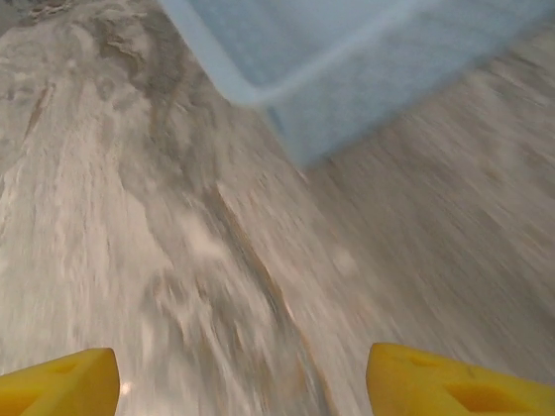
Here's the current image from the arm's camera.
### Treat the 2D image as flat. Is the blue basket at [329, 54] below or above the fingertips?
above

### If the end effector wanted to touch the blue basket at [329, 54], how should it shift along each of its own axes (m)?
0.031 m right, 0.066 m up and 0.079 m forward

